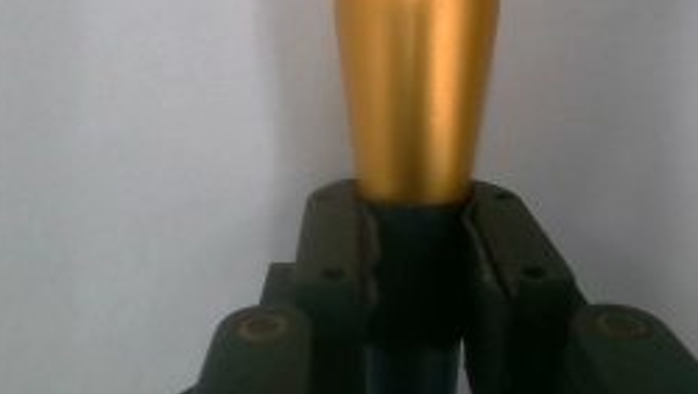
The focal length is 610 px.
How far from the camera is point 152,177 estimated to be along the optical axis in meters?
0.108

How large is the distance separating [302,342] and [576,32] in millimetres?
79

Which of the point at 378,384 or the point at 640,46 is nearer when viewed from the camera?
the point at 378,384

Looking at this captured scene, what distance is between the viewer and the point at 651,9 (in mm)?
111

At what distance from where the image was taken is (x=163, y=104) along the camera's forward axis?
107 mm

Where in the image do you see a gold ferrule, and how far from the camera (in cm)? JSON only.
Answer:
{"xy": [417, 40], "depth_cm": 7.9}

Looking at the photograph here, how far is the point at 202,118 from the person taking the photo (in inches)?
4.23

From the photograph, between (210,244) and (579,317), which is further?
(210,244)

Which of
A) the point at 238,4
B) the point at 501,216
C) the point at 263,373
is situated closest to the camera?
the point at 263,373

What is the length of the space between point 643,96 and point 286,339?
0.279 ft

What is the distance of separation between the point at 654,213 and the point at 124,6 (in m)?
0.104

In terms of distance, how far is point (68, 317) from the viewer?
0.110m

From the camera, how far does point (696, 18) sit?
0.367 feet

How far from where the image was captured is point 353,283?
72 millimetres

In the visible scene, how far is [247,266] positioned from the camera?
0.111 metres

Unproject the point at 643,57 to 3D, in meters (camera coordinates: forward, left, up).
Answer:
(0.112, -0.055, 0.026)

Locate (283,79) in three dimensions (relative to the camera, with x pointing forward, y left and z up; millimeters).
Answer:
(108, 12, 21)
